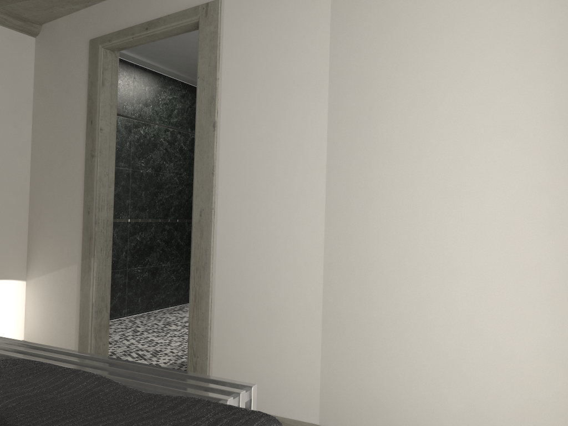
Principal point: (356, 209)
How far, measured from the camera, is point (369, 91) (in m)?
2.59

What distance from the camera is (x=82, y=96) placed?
3.89 meters

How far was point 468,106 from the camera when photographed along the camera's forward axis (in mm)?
2294

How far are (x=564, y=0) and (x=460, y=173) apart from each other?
2.82 feet

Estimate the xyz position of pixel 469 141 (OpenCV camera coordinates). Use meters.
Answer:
(0.53, -0.32, 2.29)

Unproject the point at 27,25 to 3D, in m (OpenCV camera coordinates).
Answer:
(-2.84, -1.58, 4.18)

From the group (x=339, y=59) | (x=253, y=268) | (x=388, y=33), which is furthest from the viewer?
(x=253, y=268)

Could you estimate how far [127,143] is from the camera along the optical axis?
529cm

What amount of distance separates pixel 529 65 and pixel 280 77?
142 centimetres

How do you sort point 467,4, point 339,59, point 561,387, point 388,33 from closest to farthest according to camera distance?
point 561,387 → point 467,4 → point 388,33 → point 339,59

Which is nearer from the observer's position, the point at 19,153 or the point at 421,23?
the point at 421,23

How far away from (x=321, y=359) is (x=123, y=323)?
127 inches

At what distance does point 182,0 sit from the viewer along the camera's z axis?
3248mm

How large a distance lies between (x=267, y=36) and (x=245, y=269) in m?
1.40

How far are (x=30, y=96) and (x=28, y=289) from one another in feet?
5.63

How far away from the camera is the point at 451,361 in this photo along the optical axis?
2.30m

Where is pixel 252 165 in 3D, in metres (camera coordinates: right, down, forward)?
(-0.63, -0.26, 2.92)

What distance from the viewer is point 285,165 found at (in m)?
2.83

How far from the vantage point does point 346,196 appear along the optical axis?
8.70 ft

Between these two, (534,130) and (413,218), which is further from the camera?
(413,218)

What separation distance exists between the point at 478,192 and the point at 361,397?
1.24 meters

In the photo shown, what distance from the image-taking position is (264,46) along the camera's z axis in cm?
291

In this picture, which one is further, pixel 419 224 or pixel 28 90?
pixel 28 90
